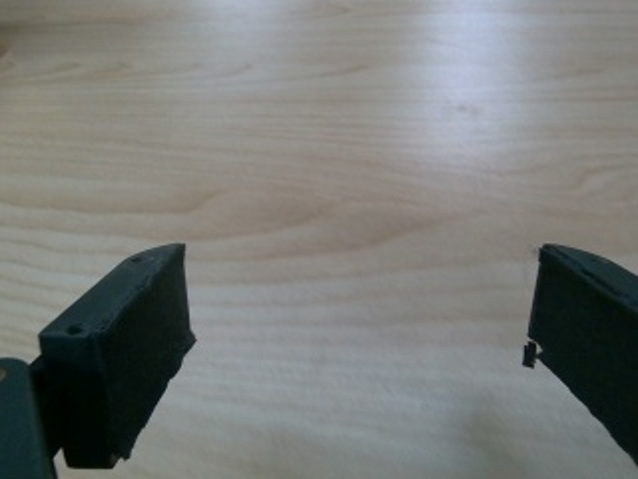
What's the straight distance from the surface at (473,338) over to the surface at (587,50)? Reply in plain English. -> About 171 mm, straight-line.
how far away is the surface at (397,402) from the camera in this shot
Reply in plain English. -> It's about 129 mm away.
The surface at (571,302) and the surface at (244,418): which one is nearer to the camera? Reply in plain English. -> I'd say the surface at (571,302).
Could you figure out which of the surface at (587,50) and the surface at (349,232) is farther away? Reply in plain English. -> My answer is the surface at (587,50).
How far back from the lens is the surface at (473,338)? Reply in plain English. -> The camera is 137 mm from the surface at (473,338).
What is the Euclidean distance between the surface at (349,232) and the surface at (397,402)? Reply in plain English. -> roughly 66 mm
